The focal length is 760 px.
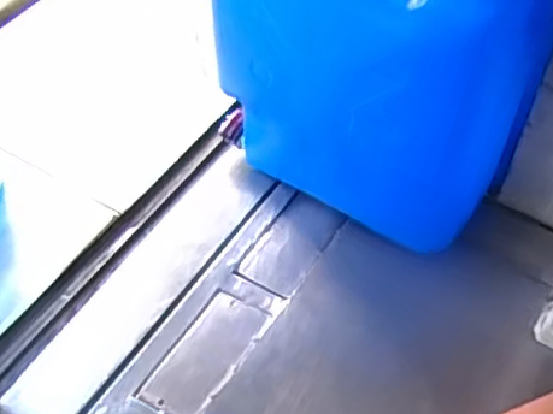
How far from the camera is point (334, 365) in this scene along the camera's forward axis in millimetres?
814

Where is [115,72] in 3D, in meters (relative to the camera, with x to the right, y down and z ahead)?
(-0.263, -0.221, 1.277)

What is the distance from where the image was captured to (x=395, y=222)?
0.87 metres

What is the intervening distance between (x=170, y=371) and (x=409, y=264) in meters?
0.30

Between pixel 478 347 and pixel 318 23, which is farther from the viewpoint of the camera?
pixel 478 347

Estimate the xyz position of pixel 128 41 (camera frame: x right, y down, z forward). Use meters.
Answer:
(-0.240, -0.271, 1.269)

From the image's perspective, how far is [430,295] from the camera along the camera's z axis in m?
0.87

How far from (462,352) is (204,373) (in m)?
0.29

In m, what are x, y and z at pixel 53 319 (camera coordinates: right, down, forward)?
(-0.245, 0.125, 0.867)

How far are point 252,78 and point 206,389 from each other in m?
0.33

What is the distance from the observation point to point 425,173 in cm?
81.8

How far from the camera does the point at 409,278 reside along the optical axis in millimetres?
882

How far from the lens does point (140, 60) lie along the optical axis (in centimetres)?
127.1

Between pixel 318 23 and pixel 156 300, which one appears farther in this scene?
pixel 156 300

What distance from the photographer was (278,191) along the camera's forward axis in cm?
93.3

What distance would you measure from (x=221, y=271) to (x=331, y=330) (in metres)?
0.14

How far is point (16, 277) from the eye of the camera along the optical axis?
2.788ft

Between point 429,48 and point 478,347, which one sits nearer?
point 429,48

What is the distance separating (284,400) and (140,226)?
0.945 ft

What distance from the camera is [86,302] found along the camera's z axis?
0.87m

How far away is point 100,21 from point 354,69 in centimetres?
67.3
